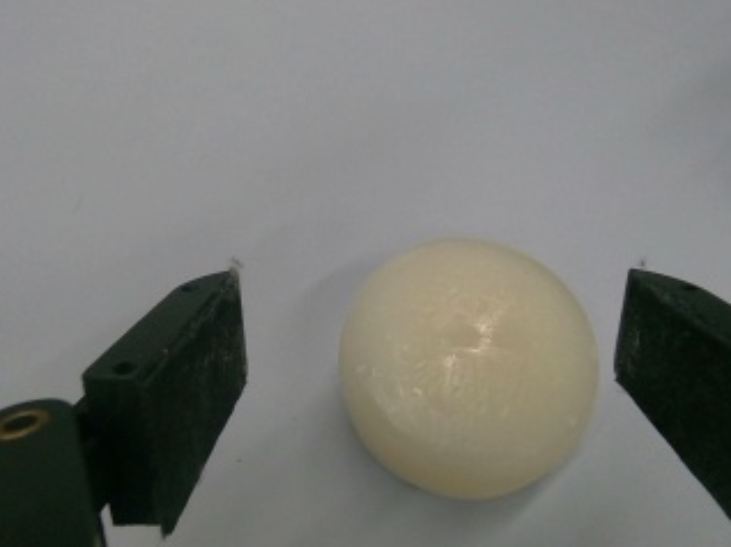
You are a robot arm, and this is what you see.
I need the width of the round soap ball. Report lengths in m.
0.062 m
